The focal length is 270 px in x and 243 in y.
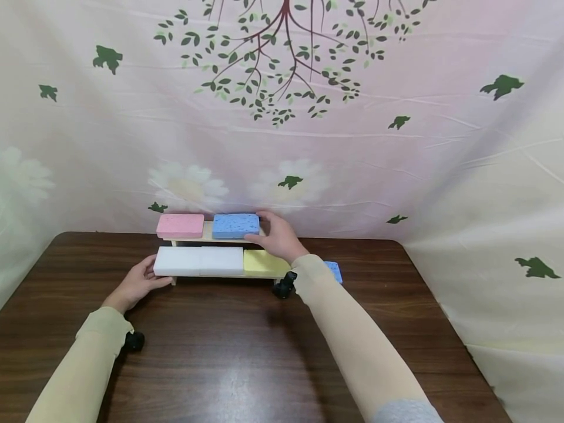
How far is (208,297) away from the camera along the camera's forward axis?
61.7 cm

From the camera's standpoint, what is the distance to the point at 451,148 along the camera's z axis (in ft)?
1.94

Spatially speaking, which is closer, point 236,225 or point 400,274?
point 236,225

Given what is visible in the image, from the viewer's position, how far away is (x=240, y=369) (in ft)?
1.67

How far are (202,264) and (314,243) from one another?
14.54 inches

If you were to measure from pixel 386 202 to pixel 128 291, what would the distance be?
2.123ft

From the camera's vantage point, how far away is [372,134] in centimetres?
55.2

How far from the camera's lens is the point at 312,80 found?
0.43 metres

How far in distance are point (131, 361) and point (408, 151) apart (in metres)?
0.72

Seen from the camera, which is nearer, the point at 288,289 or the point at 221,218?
the point at 288,289

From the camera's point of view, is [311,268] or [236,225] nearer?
[311,268]

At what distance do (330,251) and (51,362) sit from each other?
0.70 meters

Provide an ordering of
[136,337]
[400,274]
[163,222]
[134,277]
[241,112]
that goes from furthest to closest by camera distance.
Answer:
[400,274] > [163,222] > [134,277] > [136,337] > [241,112]

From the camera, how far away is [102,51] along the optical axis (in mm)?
357

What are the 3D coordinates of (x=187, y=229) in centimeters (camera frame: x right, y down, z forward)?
(-21.8, 4.7, 60.7)

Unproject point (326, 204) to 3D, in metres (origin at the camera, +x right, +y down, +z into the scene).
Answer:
(0.107, -0.020, 0.694)

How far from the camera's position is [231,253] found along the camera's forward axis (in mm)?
626

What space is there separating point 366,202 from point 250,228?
314 mm

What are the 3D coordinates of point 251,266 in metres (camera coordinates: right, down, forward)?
(-0.070, 0.139, 0.614)

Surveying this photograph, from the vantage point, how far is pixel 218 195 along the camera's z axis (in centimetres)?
61.0

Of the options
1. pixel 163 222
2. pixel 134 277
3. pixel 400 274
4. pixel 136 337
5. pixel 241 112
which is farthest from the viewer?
pixel 400 274

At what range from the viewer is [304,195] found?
0.64 m

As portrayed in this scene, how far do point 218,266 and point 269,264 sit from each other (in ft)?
0.39
